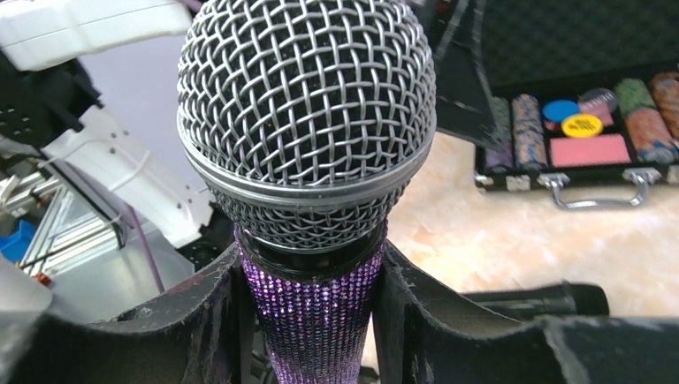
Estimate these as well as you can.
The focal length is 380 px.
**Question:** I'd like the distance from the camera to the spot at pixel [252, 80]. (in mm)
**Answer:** 65 mm

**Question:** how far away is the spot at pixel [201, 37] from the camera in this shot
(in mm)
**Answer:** 69 mm

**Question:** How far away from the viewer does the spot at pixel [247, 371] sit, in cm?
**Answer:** 11.3 cm

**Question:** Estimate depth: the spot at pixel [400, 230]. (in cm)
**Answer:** 58.9 cm

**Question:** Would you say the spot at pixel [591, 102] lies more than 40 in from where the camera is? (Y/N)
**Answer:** N

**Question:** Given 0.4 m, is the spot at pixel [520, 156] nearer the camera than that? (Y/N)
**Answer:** N

